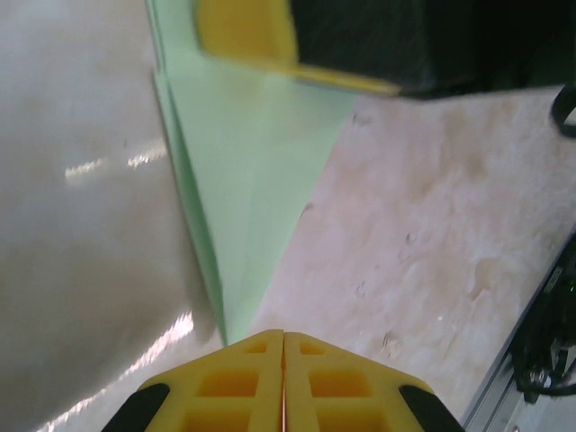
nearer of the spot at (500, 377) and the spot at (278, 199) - The spot at (278, 199).
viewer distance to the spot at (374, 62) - 8.1 centimeters.
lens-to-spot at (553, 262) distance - 35.5 centimeters.
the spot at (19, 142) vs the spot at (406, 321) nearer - The spot at (19, 142).
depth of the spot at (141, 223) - 10.5 centimeters.
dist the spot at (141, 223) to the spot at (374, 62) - 7.7 centimeters.
